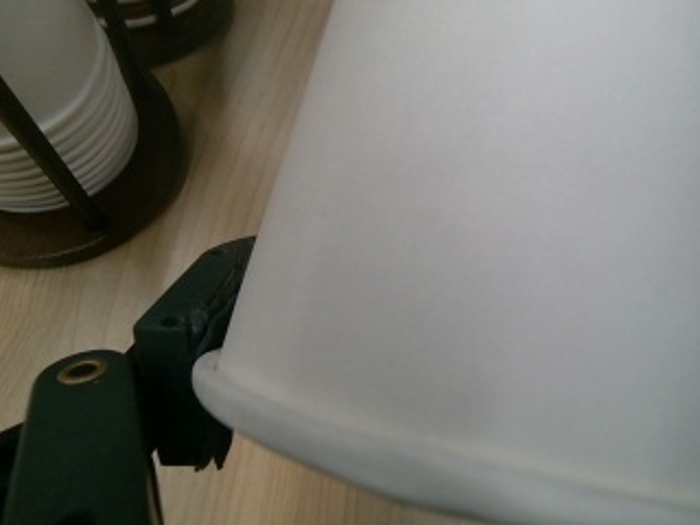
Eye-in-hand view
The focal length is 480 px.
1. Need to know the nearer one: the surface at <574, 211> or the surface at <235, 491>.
Looks like the surface at <574, 211>.
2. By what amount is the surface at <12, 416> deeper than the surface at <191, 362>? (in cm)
About 10.0 cm further away.
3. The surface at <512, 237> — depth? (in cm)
Depth: 6.3 cm.
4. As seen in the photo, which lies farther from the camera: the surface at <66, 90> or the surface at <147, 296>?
The surface at <147, 296> is more distant.
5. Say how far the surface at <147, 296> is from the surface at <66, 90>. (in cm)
Just about 8.1 cm.
